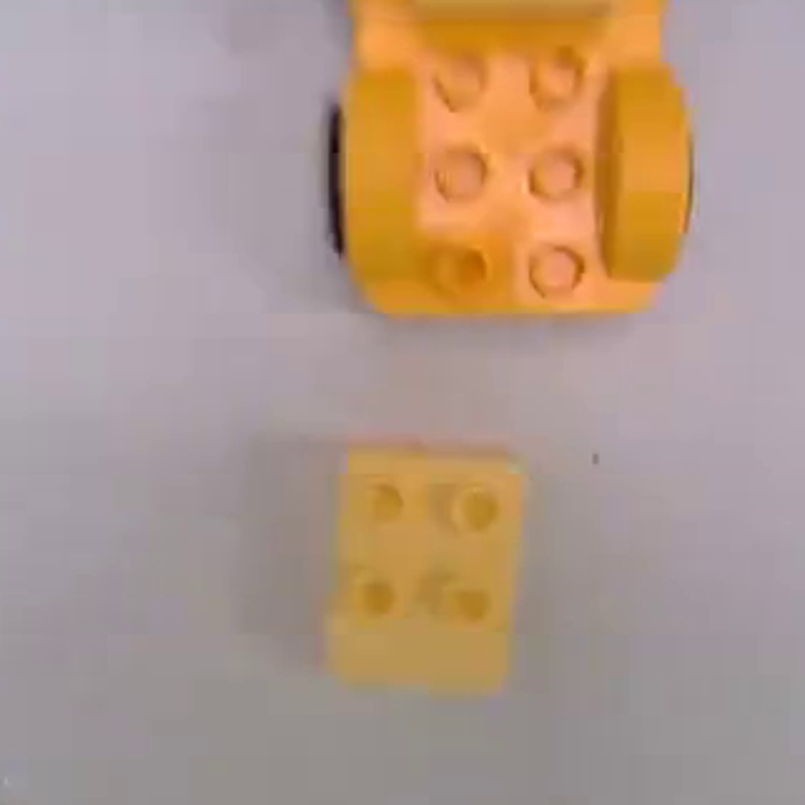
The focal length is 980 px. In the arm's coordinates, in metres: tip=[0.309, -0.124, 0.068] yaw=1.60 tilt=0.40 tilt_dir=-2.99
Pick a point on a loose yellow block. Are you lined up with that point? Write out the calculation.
Loose yellow block: at (425, 578)
Going straight down, the gripper lands at: (477, 566)
Offset right in the picture ≈ -0.009 m
Offset up in the picture ≈ -0.002 m
Picture right, in the arm's axes = (cos(yaw), sin(yaw)) = (cos(1.60), sin(1.60)) = (-0.029, 1.000)
Picture up, in the arm's axes = (-sin(yaw), cos(yaw)) = (-1.000, -0.029)
Move = offset right × picture right + offset up × picture up = -0.009 × (-0.029, 1.000) + (-0.002) × (-1.000, -0.029) = (0.002, -0.009) m
Target = tip + move = (0.309, -0.124) + (0.002, -0.009) = (0.311, -0.133) m
Length of the move = √(0.002² + (-0.009)²) = 0.009 m
Lined up (within 0.02 m)? 0.009 < 0.02, so yes
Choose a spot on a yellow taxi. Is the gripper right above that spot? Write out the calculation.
Yellow taxi: at (510, 196)
Going straight down, the gripper lands at: (477, 566)
Offset right in the picture ≈ 0.006 m
Offset up in the picture ≈ 0.066 m
Picture right, in the arm's axes = (cos(yaw), sin(yaw)) = (cos(1.60), sin(1.60)) = (-0.029, 1.000)
Picture up, in the arm's axes = (-sin(yaw), cos(yaw)) = (-1.000, -0.029)
Move = offset right × picture right + offset up × picture up = 0.006 × (-0.029, 1.000) + 0.066 × (-1.000, -0.029) = (-0.066, 0.004) m
Target = tip + move = (0.309, -0.124) + (-0.066, 0.004) = (0.243, -0.120) m
Length of the move = √((-0.066)² + 0.004²) = 0.066 m
Lined up (within 0.02 m)? 0.066 ≥ 0.02, so no
